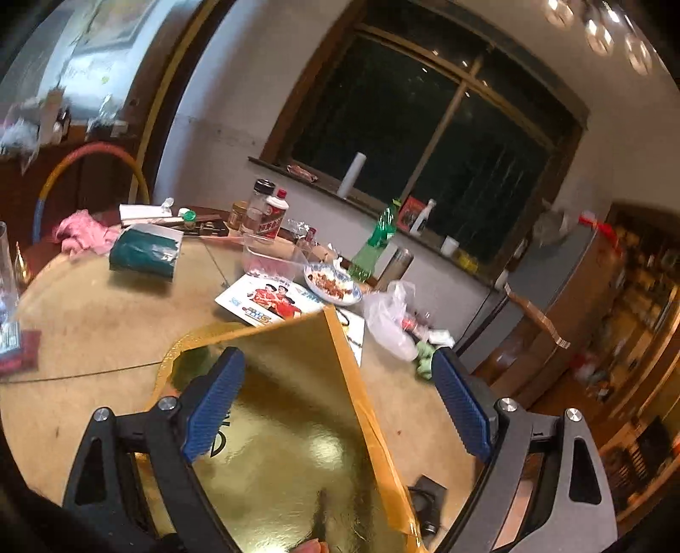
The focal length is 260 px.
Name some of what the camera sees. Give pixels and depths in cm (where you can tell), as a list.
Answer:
- green bottle (376, 244): 83.1 cm
- gold-lined box lid (297, 403)
- round tan table (106, 340)
- dark window (429, 141)

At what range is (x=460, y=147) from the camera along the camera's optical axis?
132.7cm

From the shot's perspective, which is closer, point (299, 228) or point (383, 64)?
point (299, 228)

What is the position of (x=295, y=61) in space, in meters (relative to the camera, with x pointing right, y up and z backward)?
(-0.256, 1.335, -1.158)

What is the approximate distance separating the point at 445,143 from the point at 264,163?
1.103 metres

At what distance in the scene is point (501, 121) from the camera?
1193mm

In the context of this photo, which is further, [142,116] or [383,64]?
[383,64]

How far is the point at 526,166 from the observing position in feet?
4.183

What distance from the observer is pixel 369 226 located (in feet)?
5.091

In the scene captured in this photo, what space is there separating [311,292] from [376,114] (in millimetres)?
1269

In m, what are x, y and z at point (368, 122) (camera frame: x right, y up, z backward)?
(0.187, 0.945, -1.348)

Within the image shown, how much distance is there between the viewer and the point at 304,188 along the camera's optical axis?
4.913ft

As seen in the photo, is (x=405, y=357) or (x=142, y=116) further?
(x=142, y=116)

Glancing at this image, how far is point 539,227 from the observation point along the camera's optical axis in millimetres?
1269

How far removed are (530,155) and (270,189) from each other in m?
1.670

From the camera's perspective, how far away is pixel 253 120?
1329mm

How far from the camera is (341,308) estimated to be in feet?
2.093

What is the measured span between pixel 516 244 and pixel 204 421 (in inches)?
74.48
